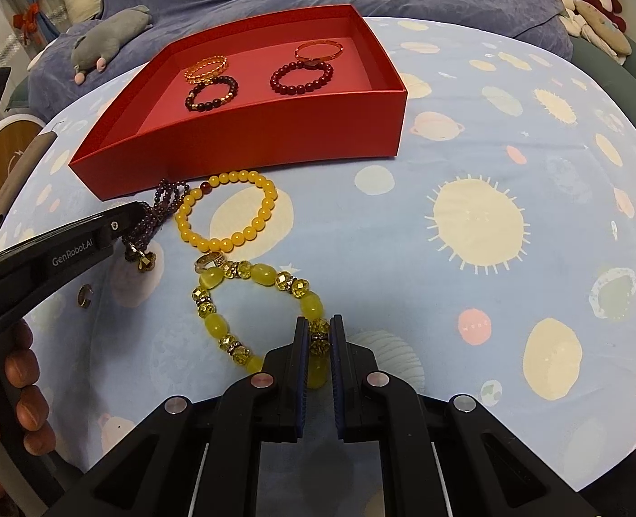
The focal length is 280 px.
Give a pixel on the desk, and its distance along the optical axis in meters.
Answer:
(477,269), 0.131 meters

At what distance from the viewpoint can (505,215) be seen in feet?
0.468

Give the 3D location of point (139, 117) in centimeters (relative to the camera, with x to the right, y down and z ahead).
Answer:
(-18.7, -14.7, 22.3)

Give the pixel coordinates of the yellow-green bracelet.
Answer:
(255, 310)

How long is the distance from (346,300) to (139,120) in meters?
0.275

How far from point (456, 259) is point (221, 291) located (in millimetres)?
126

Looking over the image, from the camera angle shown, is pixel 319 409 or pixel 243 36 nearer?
pixel 319 409

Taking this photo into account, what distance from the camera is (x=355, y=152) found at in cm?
16.1

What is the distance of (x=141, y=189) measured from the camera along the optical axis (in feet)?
0.582

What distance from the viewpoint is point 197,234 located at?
154 mm

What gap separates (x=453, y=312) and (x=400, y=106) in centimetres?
11.0

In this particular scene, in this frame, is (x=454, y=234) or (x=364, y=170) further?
(x=364, y=170)

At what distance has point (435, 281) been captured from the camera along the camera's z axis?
132mm

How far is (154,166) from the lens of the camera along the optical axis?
0.522 ft

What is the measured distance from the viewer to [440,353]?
0.116 meters

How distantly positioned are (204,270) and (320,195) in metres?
0.079

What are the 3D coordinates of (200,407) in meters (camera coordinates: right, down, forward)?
(-0.035, 0.044, 0.069)

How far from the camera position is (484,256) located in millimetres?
134
